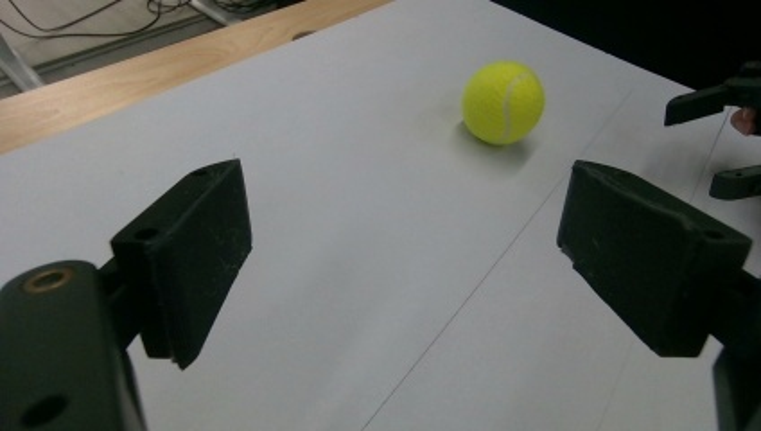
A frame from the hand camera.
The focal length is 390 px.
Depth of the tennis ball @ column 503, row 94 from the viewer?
Roughly 29.6cm.
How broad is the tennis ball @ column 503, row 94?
I'd estimate 6.2cm.
